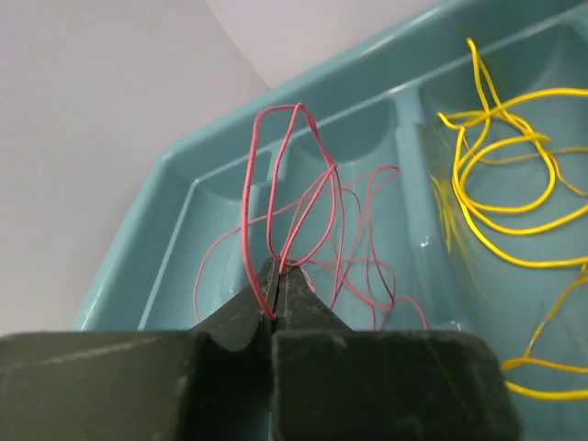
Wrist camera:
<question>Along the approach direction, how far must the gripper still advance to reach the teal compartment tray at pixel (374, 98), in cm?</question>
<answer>Approximately 18.6 cm.</answer>
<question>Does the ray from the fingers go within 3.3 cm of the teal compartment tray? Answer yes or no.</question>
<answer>no</answer>
